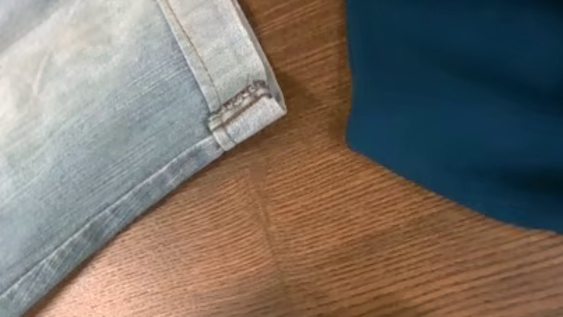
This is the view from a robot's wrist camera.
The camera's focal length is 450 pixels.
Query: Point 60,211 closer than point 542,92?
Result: No.
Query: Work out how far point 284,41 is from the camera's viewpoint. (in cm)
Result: About 22.6 cm.
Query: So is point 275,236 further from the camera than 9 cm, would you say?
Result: Yes.
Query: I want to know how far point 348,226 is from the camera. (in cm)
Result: About 20.8 cm.
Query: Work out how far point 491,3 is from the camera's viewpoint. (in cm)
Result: About 20.2 cm.
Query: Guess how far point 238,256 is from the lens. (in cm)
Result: About 21.7 cm.
